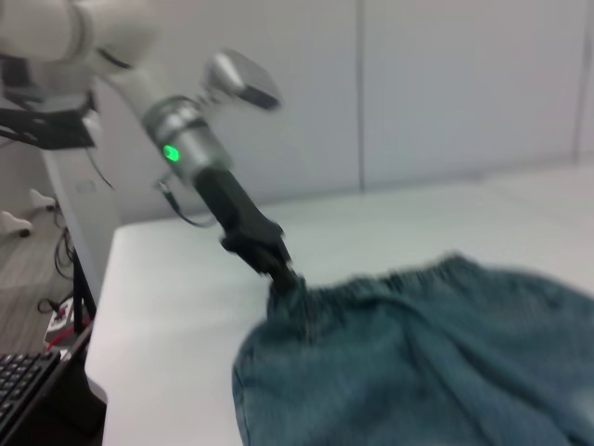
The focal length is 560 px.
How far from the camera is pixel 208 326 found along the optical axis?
0.579m

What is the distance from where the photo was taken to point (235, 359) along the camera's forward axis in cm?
51.8

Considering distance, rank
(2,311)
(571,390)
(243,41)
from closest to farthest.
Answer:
1. (571,390)
2. (243,41)
3. (2,311)

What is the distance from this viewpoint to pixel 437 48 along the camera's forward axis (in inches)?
34.35

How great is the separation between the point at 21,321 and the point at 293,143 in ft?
6.372

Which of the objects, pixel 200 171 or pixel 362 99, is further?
pixel 362 99

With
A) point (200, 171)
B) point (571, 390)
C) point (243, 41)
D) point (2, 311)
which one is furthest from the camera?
point (2, 311)

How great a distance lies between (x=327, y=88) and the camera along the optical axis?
2.874 feet

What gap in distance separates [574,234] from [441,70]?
33.3cm

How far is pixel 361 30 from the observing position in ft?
2.768

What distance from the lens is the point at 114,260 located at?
30.27 inches

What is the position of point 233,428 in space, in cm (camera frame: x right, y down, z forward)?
(-5.3, 15.6, 43.0)

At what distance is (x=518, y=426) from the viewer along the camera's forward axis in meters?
0.394

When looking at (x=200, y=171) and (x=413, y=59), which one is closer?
(x=200, y=171)

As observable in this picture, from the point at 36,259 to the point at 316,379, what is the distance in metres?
2.961

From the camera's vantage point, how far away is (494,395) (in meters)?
0.424

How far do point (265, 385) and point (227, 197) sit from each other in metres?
0.185

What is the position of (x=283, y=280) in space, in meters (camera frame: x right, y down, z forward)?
(-0.020, 0.056, 0.566)

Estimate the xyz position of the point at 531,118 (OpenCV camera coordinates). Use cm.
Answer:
(38.2, -17.7, 94.9)

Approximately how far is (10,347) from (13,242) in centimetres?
136.9

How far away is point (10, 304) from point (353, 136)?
7.232ft

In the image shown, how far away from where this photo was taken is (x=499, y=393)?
0.426m
